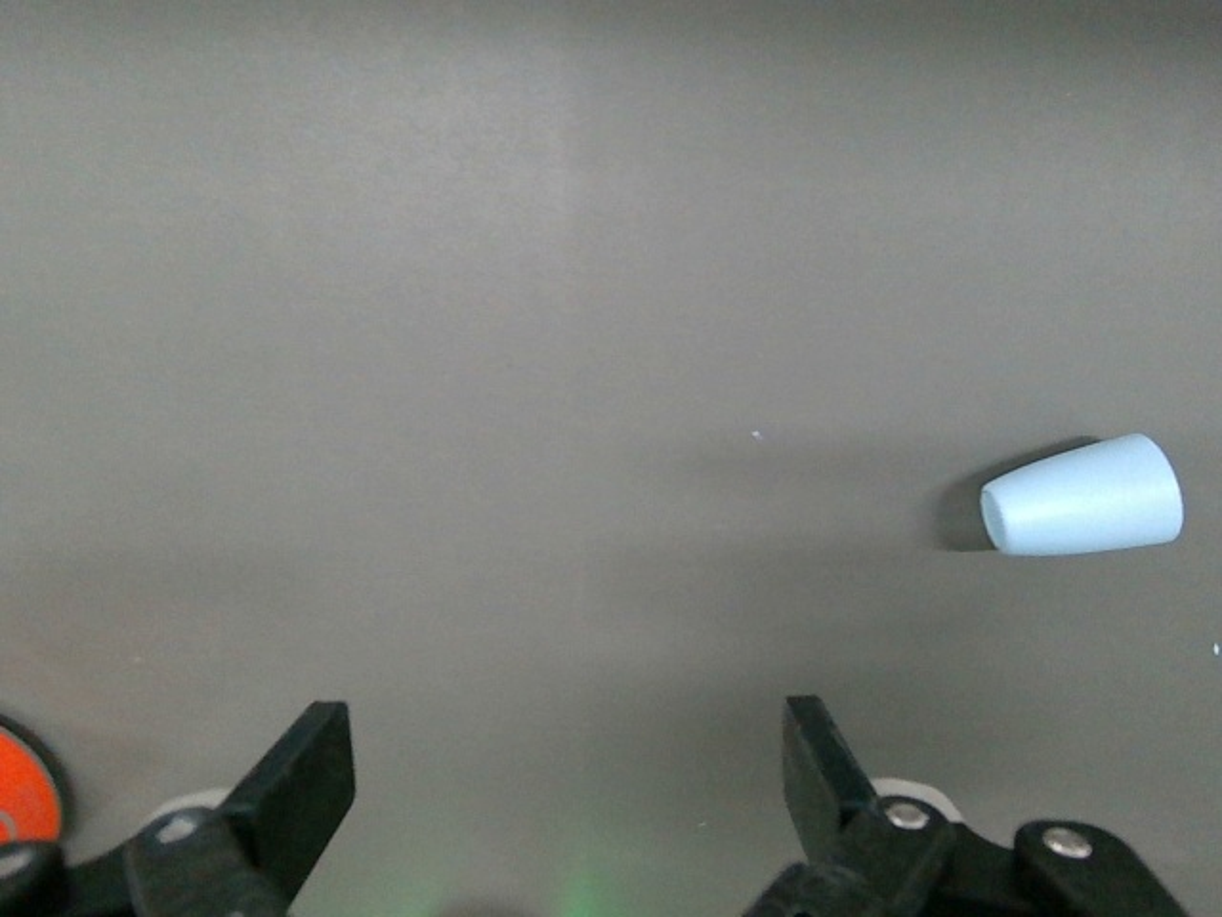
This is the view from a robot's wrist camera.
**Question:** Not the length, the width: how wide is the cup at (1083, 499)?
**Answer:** 7.2 cm, roughly.

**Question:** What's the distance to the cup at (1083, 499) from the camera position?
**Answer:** 50.3 cm or so.

